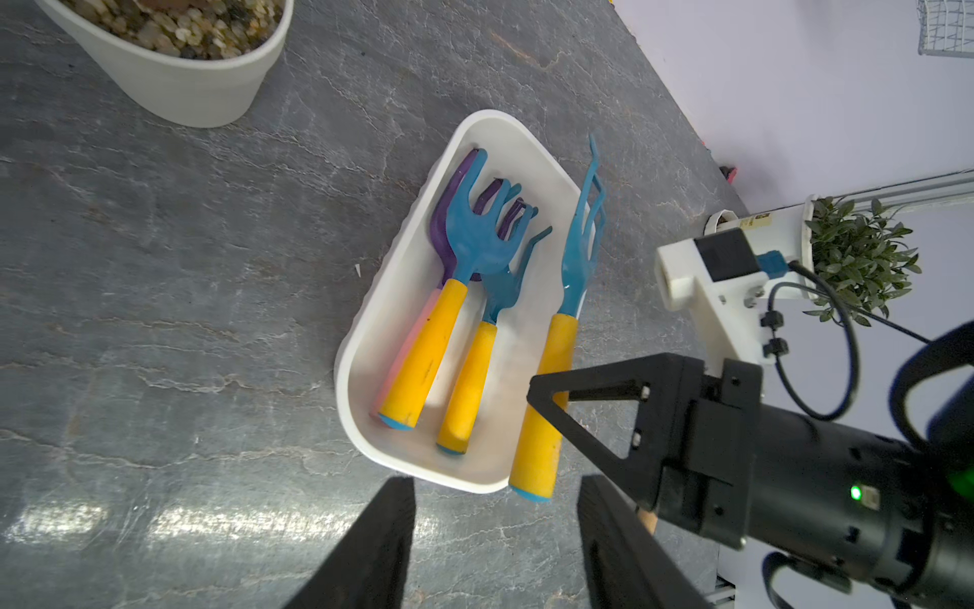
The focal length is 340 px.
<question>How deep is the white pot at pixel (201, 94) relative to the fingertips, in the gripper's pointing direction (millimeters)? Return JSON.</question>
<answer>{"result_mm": 120}</answer>
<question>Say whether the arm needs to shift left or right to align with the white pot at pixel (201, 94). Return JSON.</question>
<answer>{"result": "left"}</answer>
